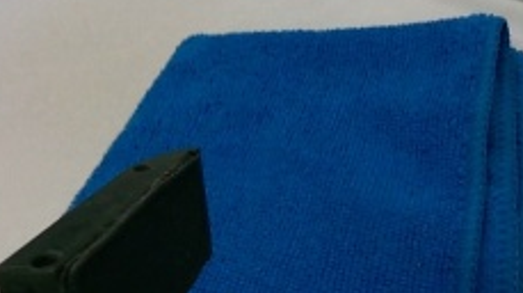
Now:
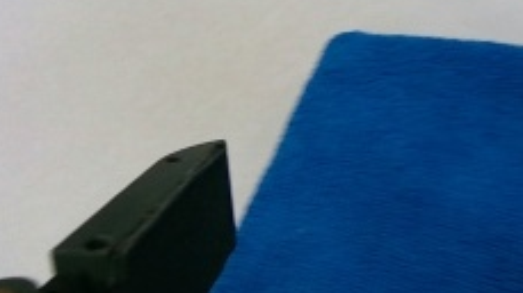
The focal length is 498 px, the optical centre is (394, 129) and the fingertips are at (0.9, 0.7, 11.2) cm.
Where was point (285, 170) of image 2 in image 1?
[125, 139]
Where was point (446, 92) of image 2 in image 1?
[261, 71]
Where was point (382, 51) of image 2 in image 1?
[216, 46]
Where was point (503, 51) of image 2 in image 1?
[306, 35]
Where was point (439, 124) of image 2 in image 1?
[252, 95]
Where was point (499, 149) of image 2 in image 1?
[296, 110]
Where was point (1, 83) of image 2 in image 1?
out of view
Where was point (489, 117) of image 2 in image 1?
[291, 86]
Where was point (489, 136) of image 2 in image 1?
[290, 100]
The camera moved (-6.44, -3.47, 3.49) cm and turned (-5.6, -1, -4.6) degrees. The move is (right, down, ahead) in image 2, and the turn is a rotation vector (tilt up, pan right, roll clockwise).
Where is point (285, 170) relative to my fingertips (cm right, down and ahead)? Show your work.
Match in image 1: (125, 139)
Lens distortion: small
Without the rotation = (125, 139) rotated by (5.6, 1, 4.6) degrees = (137, 69)
Parallax in x = 137 - 285 = -148 px
Pixels from centre = 137 - 394 = -257 px
Depth = (focal length · move right - pixels from centre · move ahead) / parallax = (498 · (-6.44) - (-257) · 3.49) / (-148) = (-3207.12 - (-896.93)) / (-148) = -2310.19 / (-148) = 15.6 cm
Right of the camera = (x - centre x) · depth / focal length = (285 - 394) · 15.6 / 498 = -3.4 cm
Down from the camera = (y - centre y) · depth / focal length = (170 - 129) · 15.6 / 498 = 1.3 cm
Offset = (right, down, depth) - fingertips = (-3.4, 1.3, 15.6) - (0.9, 0.7, 11.2) = (-4.3, 0.6, 4.4) cm
Would closing now pinch that exact spot? no
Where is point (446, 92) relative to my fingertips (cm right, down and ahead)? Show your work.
Match in image 1: (261, 71)
Lens distortion: small
Without the rotation = (261, 71) rotated by (5.6, 1, 4.6) degrees = (275, 11)
Parallax in x = 275 - 446 = -171 px
Pixels from centre = 275 - 394 = -119 px
Depth = (focal length · move right - pixels from centre · move ahead) / parallax = (498 · (-6.44) - (-119) · 3.49) / (-171) = (-3207.12 - (-415.31)) / (-171) = -2791.81 / (-171) = 16.3 cm
Right of the camera = (x - centre x) · depth / focal length = (446 - 394) · 16.3 / 498 = 1.7 cm
Down from the camera = (y - centre y) · depth / focal length = (92 - 129) · 16.3 / 498 = -1.2 cm
Offset = (right, down, depth) - fingertips = (1.7, -1.2, 16.3) - (0.9, 0.7, 11.2) = (0.8, -1.9, 5.1) cm
Would closing now pinch that exact spot? no
